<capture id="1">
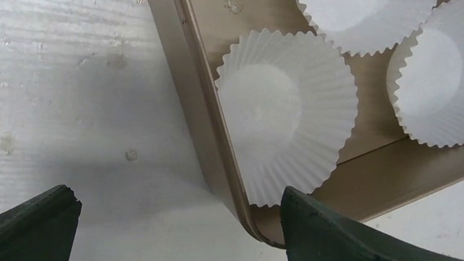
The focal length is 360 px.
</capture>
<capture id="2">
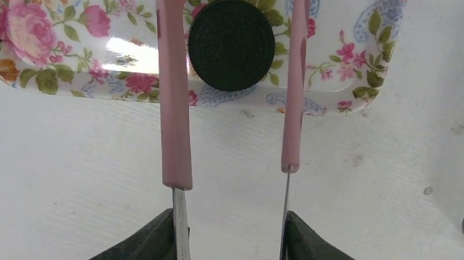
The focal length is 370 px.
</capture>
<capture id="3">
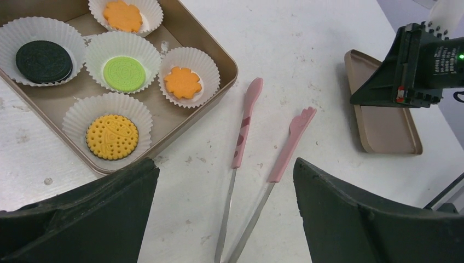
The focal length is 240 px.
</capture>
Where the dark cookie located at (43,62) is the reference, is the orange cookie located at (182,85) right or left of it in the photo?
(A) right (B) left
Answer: A
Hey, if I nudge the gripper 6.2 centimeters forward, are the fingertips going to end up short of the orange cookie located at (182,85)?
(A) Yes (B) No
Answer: A
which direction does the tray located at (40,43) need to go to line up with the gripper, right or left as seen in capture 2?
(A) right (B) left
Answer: A
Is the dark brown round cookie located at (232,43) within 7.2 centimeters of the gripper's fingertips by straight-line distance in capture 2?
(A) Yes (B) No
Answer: B
